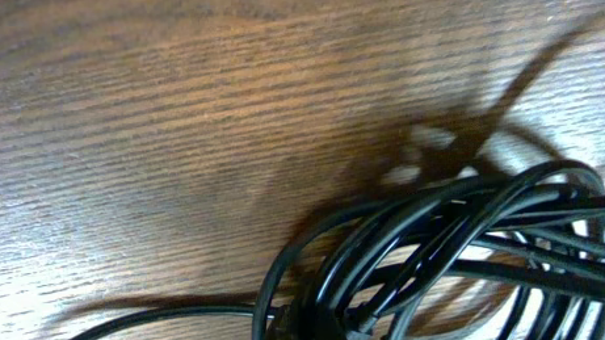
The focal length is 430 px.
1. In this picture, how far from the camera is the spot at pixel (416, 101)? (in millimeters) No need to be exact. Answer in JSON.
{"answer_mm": 103}
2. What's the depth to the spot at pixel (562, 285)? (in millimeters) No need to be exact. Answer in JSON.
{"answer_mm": 98}
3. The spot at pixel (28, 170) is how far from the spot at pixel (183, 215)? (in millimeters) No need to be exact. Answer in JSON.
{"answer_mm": 37}
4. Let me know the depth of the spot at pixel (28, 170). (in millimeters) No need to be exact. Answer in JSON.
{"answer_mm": 103}
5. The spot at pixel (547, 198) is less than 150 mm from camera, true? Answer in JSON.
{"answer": true}
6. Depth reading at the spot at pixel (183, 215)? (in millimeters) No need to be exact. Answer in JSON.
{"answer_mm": 111}
